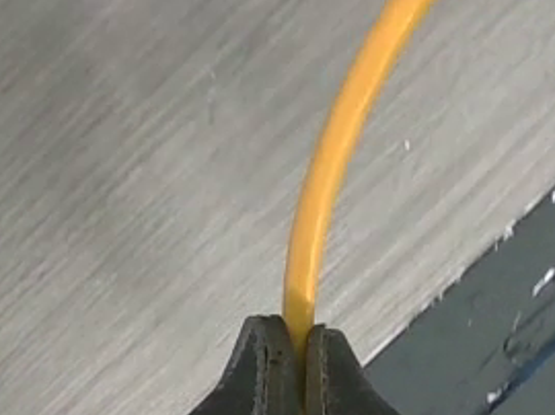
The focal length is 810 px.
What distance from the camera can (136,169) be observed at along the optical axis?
26.5 centimetres

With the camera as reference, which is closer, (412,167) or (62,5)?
(62,5)

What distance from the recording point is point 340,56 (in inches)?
10.75

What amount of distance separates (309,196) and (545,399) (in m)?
0.257

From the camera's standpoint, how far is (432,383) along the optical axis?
326 mm

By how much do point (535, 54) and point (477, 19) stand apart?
0.028 meters

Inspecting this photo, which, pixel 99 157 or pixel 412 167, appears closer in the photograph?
pixel 99 157

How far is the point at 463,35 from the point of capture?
0.283 metres

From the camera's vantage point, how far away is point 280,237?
287 mm

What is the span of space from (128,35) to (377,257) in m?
0.120

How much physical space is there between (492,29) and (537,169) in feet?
0.194

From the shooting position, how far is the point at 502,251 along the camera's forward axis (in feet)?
1.038

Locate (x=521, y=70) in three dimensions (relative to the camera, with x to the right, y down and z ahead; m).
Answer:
(0.090, -0.050, 0.294)

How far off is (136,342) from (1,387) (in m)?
0.047

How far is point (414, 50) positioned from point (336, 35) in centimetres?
2.9

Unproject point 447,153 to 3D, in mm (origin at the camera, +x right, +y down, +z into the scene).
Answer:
(63, -20, 296)

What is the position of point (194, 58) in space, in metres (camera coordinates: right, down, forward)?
(-0.026, -0.047, 0.259)

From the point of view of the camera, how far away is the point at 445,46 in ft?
0.927

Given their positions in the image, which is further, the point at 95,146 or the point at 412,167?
the point at 412,167

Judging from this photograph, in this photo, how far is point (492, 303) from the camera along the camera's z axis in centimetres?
32.3

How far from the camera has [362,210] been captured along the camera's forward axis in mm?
293
